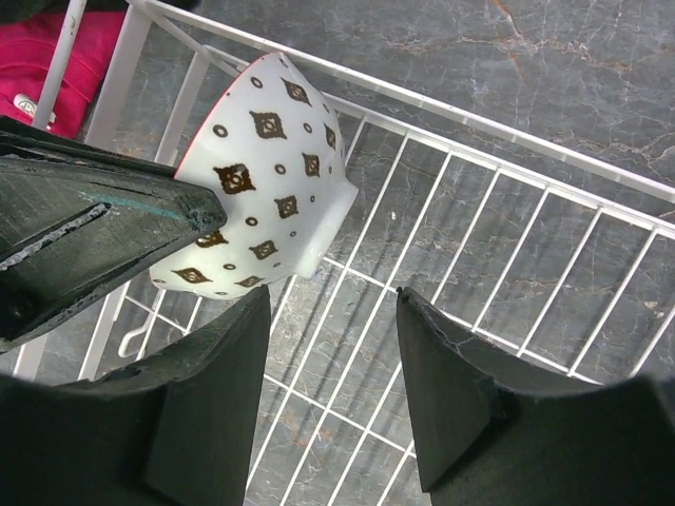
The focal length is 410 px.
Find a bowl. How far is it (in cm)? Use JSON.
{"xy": [268, 148], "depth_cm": 14.0}
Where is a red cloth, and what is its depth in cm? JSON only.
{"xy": [29, 41], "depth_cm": 31.3}
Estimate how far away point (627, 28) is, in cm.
23.5
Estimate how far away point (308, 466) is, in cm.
30.4
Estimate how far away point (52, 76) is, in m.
0.163
